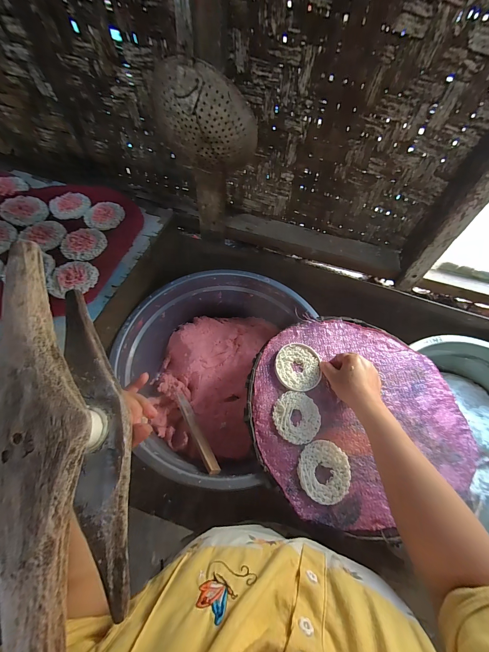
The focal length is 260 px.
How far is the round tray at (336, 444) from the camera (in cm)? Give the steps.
Opposite edges: (251, 436), (474, 436)
Physical span ~ 38.0 cm
Apparent span = 474 - 251 = 223 px
Depth = focal length * physical span / apparent span = 260 * 38.0 / 223 = 44.3 cm
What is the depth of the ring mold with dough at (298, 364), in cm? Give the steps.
Opposite edges: (298, 343), (298, 392)
Physical span ~ 8.7 cm
Apparent span = 392 - 343 = 49 px
Depth = focal length * physical span / apparent span = 260 * 8.7 / 49 = 46.2 cm
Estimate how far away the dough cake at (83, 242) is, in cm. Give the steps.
Opposite edges: (60, 244), (107, 244)
Physical span ~ 9.1 cm
Apparent span = 107 - 60 = 47 px
Depth = focal length * physical span / apparent span = 260 * 9.1 / 47 = 50.3 cm
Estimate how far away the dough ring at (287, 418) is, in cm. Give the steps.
Opposite edges: (296, 391), (296, 445)
Physical span ~ 8.7 cm
Apparent span = 445 - 391 = 54 px
Depth = focal length * physical span / apparent span = 260 * 8.7 / 54 = 41.9 cm
